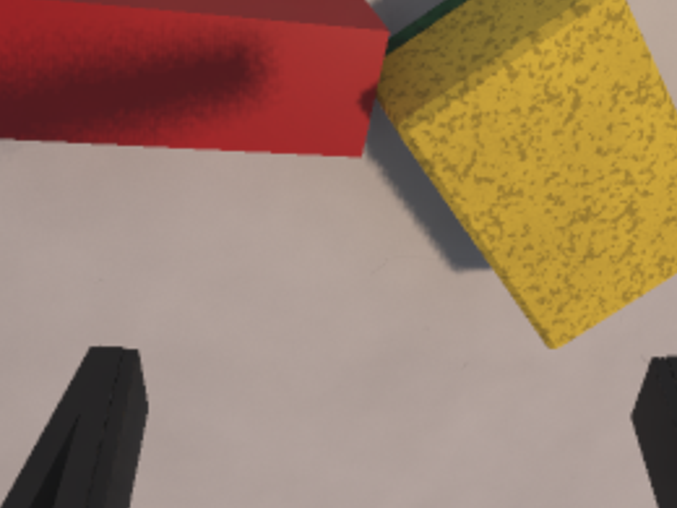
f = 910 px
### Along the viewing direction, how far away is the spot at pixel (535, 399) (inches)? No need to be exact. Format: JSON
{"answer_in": 12}

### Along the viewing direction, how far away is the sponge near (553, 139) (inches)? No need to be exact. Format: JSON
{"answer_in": 8}

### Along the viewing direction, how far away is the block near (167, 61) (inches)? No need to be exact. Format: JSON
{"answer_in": 8}

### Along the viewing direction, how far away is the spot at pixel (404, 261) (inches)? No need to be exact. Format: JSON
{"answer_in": 11}

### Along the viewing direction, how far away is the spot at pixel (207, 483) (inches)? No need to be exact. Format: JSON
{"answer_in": 12}

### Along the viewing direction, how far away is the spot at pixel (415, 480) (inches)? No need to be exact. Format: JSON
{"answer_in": 13}

